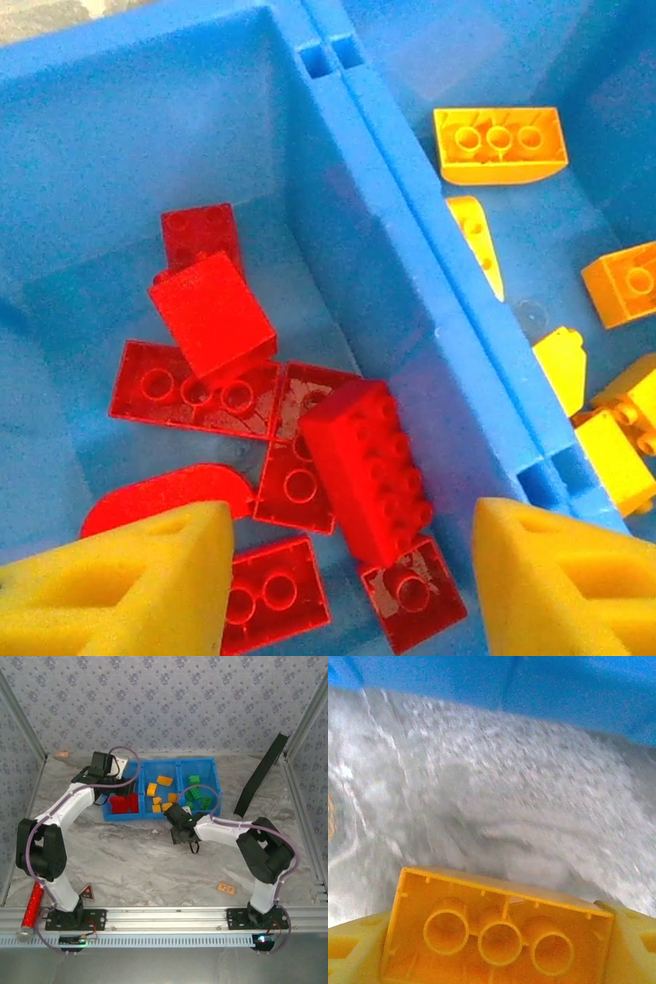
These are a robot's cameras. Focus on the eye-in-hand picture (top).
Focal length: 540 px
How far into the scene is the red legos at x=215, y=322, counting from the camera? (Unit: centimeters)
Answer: About 19.1 centimeters
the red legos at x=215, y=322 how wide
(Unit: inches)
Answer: About 1.2 inches
